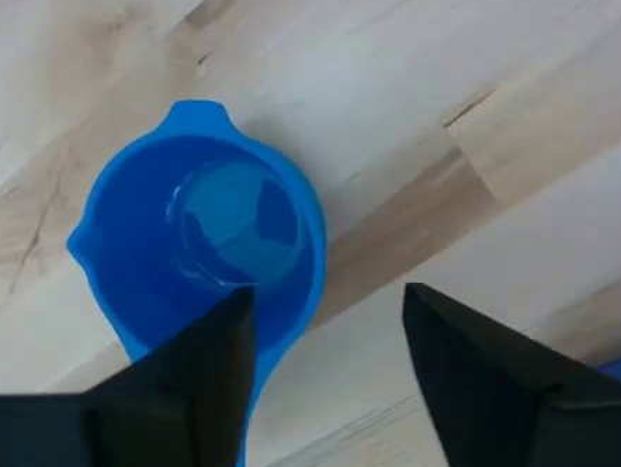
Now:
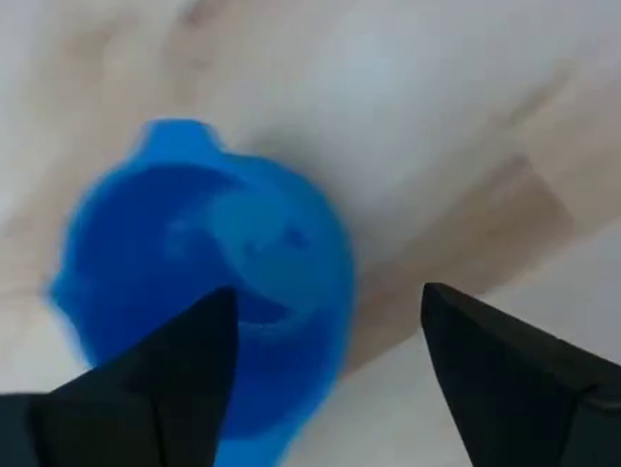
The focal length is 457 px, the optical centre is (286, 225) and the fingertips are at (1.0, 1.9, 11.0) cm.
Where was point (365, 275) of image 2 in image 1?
[334, 241]
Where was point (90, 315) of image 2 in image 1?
[103, 264]
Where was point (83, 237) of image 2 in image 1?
[105, 195]
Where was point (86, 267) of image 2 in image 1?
[103, 222]
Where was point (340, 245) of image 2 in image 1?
[317, 216]
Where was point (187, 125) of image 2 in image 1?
[208, 105]
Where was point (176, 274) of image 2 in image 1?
[175, 235]
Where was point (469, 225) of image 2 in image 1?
[416, 203]
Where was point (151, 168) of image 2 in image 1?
[175, 136]
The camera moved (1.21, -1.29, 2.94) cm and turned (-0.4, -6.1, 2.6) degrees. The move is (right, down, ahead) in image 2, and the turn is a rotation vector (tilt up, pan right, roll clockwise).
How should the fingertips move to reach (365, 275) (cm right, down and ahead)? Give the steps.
Match in image 1: (334, 241)
Lens distortion: small
With the camera's turn undone = (334, 241) rotated by (0.4, 6.1, -2.6) degrees = (385, 235)
Shift in y = 235 - 275 = -40 px
Pixels from centre = 235 - 225 = 10 px
Depth = (focal length * move down - pixels from centre * move ahead) / shift = (457 * (-1.29) - 10 * 2.94) / (-40) = (-589.53 - 29.4) / (-40) = -618.93 / (-40) = 15.5 cm
Right of the camera = (x - centre x) * depth / focal length = (365 - 286) * 15.5 / 457 = 2.7 cm
Down from the camera = (y - centre y) * depth / focal length = (275 - 225) * 15.5 / 457 = 1.7 cm
Offset = (right, down, depth) - fingertips = (2.7, 1.7, 15.5) - (1.0, 1.9, 11.0) = (1.7, -0.2, 4.5) cm
Is that point where the fingertips would close? no
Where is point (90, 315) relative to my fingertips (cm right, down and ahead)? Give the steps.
Match in image 1: (103, 264)
Lens distortion: small
With the camera's turn undone = (103, 264) rotated by (0.4, 6.1, -2.6) degrees = (159, 266)
Shift in x = 159 - 90 = 69 px
Pixels from centre = 159 - 286 = -127 px
Depth = (focal length * move right - pixels from centre * move ahead) / shift = (457 * 1.21 - (-127) * 2.94) / 69 = (552.97 - (-373.38)) / 69 = 926.35 / 69 = 13.4 cm
Right of the camera = (x - centre x) * depth / focal length = (90 - 286) * 13.4 / 457 = -5.7 cm
Down from the camera = (y - centre y) * depth / focal length = (315 - 225) * 13.4 / 457 = 2.6 cm
Offset = (right, down, depth) - fingertips = (-5.7, 2.6, 13.4) - (1.0, 1.9, 11.0) = (-6.7, 0.7, 2.4) cm
Is that point where the fingertips would close? no
